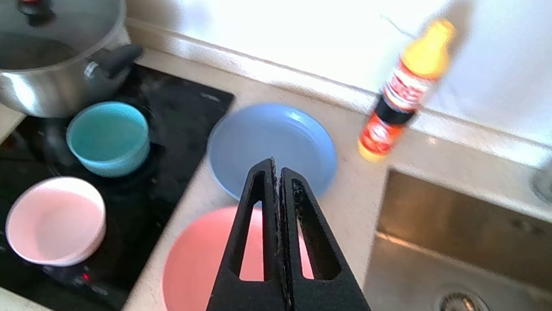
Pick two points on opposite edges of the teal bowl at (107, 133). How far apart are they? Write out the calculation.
True span: about 12.0 cm
Edges: (86, 108), (136, 168)
Span in pixels = sqrt((136 - 86)^2 + (168 - 108)^2) = 78 px
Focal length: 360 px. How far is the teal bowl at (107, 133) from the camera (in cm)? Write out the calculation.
Depth = focal length * true span / span in pixels = 360 * 12.0 / 78 = 55.4 cm
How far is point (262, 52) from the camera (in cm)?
63.3
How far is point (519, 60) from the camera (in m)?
0.490
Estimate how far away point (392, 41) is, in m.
0.532
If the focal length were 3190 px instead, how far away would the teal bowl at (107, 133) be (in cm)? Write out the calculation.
Depth = focal length * true span / span in pixels = 3190 * 12.0 / 78 = 490.8 cm
